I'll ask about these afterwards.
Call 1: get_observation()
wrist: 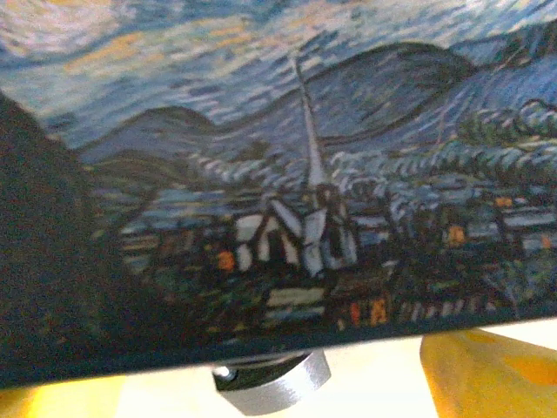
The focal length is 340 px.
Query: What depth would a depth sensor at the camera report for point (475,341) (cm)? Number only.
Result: 8
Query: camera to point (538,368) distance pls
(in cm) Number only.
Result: 7
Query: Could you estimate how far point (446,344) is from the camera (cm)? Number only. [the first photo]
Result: 8
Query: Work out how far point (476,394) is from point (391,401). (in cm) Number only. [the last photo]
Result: 6
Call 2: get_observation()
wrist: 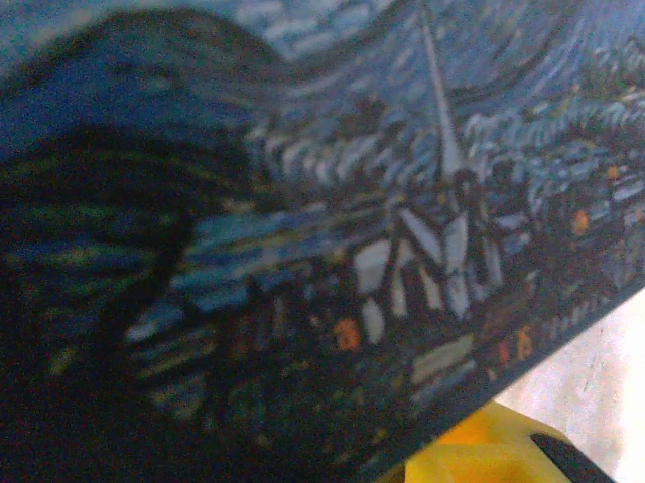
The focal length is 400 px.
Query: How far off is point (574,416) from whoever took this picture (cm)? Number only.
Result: 22
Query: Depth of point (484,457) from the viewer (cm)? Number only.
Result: 6
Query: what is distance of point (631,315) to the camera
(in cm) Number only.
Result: 24
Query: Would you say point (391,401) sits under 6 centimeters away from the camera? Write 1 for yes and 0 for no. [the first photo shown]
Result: 0
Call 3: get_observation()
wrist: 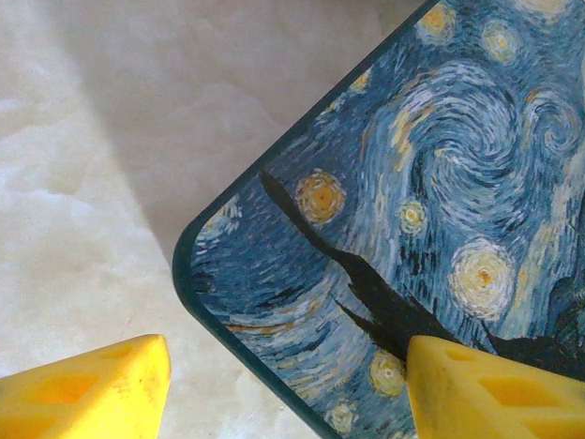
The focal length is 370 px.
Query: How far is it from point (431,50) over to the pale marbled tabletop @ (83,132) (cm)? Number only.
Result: 13
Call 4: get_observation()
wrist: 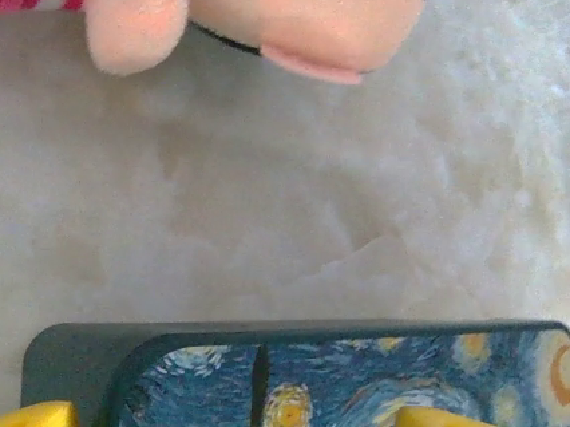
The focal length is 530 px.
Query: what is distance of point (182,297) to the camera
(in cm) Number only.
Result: 18
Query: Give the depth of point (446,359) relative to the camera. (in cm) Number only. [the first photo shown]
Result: 8
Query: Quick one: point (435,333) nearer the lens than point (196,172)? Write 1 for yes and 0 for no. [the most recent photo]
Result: 1
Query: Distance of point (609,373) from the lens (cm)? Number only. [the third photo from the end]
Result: 24
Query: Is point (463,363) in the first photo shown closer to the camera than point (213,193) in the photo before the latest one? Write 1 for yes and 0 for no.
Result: 1
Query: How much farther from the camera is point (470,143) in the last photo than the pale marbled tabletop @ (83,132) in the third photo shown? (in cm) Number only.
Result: 16
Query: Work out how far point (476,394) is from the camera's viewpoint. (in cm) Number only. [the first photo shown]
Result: 7
